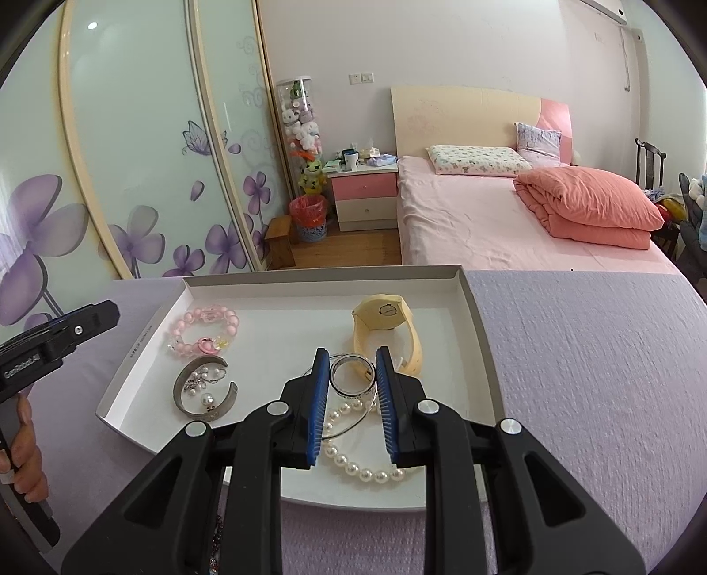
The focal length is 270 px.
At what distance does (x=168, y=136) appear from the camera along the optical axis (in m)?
0.83

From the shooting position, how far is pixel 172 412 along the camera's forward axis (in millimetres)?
186

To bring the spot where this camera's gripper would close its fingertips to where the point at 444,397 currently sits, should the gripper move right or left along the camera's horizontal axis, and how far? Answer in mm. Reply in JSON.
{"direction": "right", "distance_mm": 66}

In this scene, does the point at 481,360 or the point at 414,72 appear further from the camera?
the point at 414,72

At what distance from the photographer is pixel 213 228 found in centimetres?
121.3

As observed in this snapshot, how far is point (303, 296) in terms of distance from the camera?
0.936 feet

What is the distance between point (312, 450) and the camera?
0.06m

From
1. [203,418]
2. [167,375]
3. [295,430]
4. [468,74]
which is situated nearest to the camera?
[295,430]

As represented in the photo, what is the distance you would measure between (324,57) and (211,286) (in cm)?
203.3

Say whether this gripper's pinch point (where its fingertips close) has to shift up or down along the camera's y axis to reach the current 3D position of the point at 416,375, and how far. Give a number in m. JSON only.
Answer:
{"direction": "down", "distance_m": 0.031}

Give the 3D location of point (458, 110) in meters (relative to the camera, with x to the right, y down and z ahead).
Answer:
(0.755, -1.257, 1.541)

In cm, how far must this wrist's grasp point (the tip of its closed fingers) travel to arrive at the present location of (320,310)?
14.3

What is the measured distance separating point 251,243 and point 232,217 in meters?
0.20

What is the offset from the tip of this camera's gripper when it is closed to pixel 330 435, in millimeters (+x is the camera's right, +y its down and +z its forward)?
(-16, 63, 35)

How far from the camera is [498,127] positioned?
1.54m

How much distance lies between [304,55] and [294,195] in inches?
47.23

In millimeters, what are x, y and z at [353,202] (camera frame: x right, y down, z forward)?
(2, -582, 1824)

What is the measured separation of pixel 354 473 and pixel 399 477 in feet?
0.09

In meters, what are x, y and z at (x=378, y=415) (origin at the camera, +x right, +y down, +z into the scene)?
(0.018, 0.090, 0.176)

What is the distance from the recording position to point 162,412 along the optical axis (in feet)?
0.61

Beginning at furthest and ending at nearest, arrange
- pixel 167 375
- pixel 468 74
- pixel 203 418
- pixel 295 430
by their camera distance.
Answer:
pixel 468 74, pixel 167 375, pixel 203 418, pixel 295 430

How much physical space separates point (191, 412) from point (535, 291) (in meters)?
0.36

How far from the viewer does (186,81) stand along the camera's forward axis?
82.6 cm

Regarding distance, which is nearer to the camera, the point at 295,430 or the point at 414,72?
the point at 295,430

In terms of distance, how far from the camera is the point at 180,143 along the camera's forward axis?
90.8cm

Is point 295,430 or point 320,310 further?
point 320,310

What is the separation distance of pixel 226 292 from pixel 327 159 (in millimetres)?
1948
